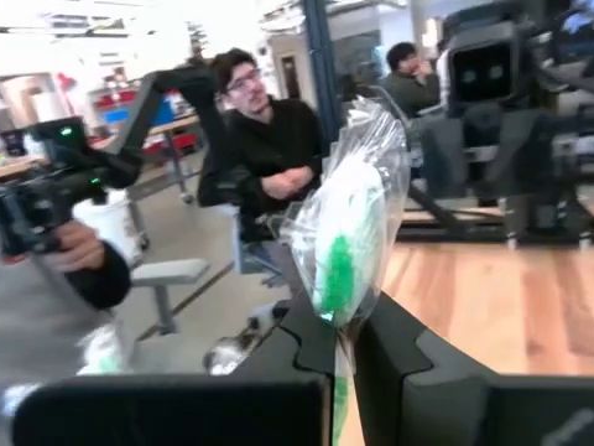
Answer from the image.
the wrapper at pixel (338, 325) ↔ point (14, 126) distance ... 376 cm
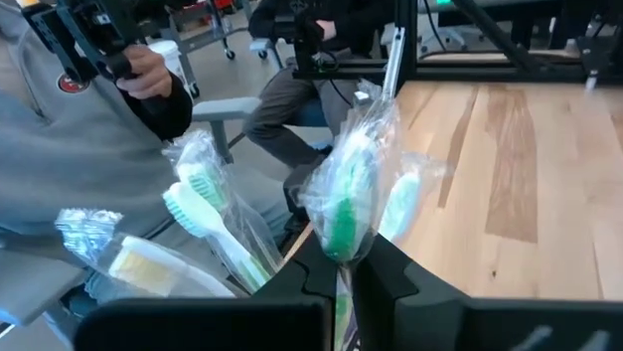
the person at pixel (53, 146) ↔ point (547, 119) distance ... 81 cm
